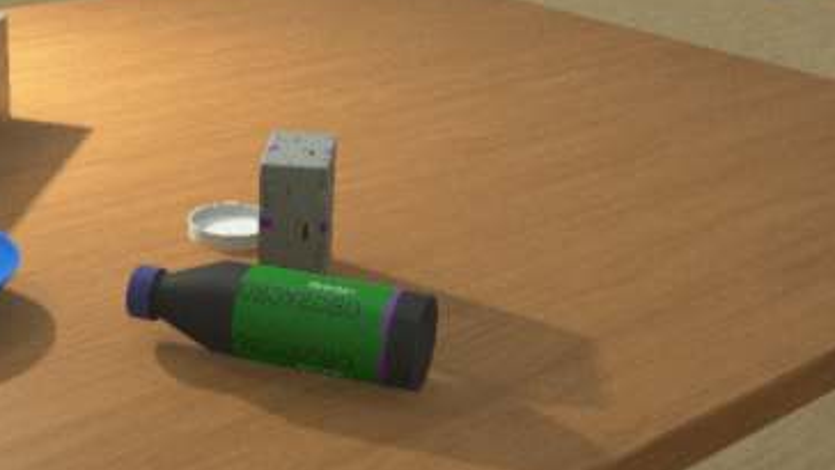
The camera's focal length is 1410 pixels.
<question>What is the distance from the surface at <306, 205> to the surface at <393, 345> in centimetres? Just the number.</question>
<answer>13.8</answer>
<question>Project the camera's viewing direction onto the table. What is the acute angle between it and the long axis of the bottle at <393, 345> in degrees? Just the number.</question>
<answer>77</answer>
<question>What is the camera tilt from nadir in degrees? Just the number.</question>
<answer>68</answer>
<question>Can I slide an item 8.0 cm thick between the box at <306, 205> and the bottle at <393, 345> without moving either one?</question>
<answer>no</answer>
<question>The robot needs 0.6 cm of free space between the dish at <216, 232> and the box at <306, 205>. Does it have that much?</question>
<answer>yes</answer>
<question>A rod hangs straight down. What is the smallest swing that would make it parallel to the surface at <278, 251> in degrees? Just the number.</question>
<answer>0</answer>
